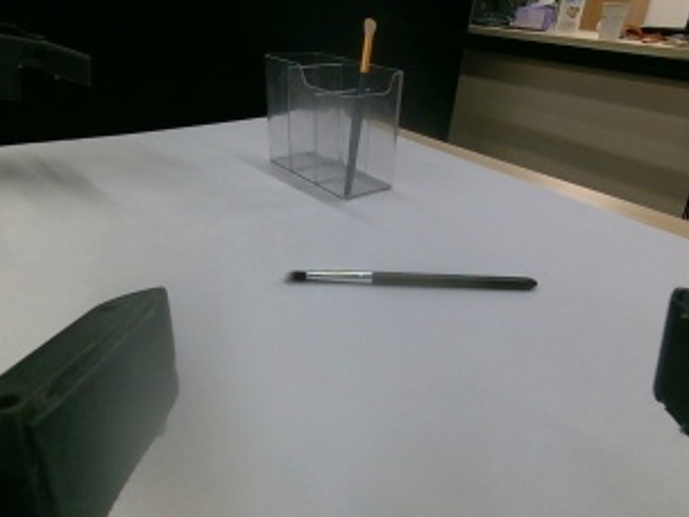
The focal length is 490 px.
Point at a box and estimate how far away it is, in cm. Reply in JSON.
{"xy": [332, 105], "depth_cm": 38.7}
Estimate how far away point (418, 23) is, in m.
1.110
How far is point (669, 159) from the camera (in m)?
1.334
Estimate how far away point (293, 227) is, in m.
0.366
